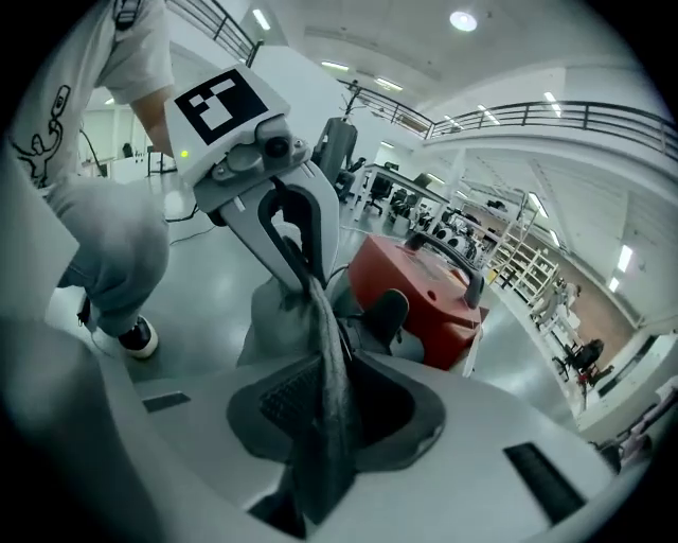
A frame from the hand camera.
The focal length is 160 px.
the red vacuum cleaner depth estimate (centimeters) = 13.3
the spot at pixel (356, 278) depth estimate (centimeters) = 20.5
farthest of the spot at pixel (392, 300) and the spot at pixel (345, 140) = spot at pixel (345, 140)
